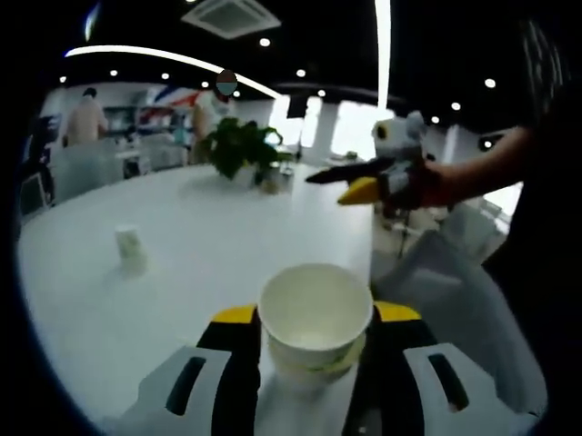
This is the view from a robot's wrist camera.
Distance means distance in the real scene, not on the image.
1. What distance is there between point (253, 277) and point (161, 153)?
About 246.6 cm.
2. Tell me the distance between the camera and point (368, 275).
I'd say 37.4 cm.
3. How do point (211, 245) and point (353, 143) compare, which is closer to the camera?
Point (211, 245), it seems.
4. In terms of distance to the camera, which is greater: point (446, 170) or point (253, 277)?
That's point (253, 277).
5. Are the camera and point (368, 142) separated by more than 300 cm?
yes
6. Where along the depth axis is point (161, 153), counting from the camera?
Roughly 175.2 cm from the viewpoint.
